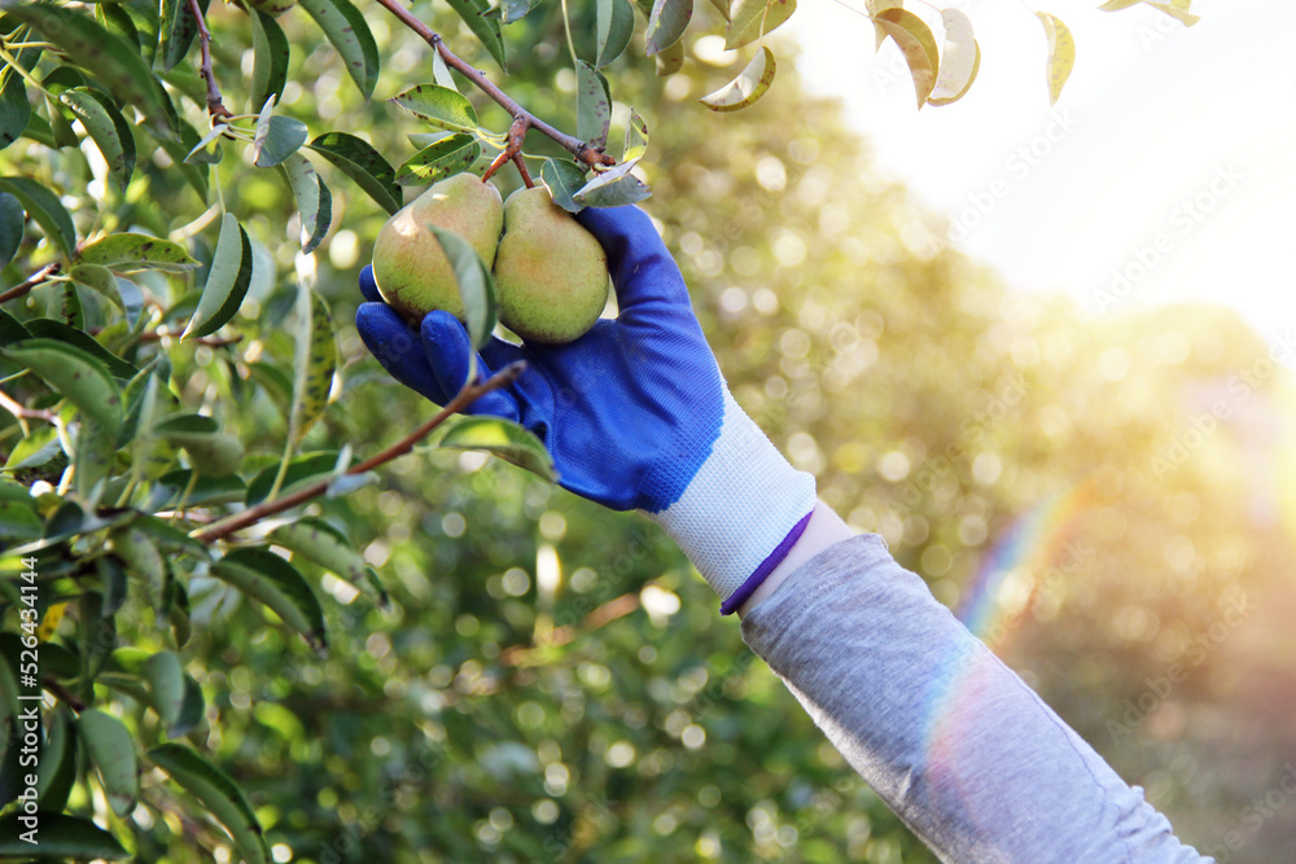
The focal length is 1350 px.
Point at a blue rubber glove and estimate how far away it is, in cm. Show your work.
Position in the image: (627, 409)
Endpoints: (367, 270), (802, 526)
Size in the image = sqrt((802 - 367)^2 + (526 - 270)^2) = 505 px
Actual size ≈ 21.8 cm
Distance = focal length * actual size / size in the image = 1350 * 21.8 / 505 = 58.3 cm
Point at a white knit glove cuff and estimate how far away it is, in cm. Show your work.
Position in the image: (739, 507)
Endpoints: (726, 610), (757, 426)
Size in the image = sqrt((757 - 726)^2 + (610 - 426)^2) = 187 px
Actual size ≈ 7.9 cm
Distance = focal length * actual size / size in the image = 1350 * 7.9 / 187 = 57.0 cm
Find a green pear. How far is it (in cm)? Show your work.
Position in the image: (548, 271)
Endpoints: (530, 189), (564, 343)
Size in the image = sqrt((564 - 530)^2 + (343 - 189)^2) = 158 px
Actual size ≈ 6.5 cm
Distance = focal length * actual size / size in the image = 1350 * 6.5 / 158 = 55.5 cm
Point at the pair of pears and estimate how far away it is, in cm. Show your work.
Position in the image: (516, 259)
Endpoints: (379, 233), (607, 283)
Size in the image = sqrt((607 - 379)^2 + (283 - 233)^2) = 233 px
Actual size ≈ 9.5 cm
Distance = focal length * actual size / size in the image = 1350 * 9.5 / 233 = 55.0 cm
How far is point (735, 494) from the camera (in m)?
0.571
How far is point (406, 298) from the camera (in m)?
0.544
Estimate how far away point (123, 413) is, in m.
0.427
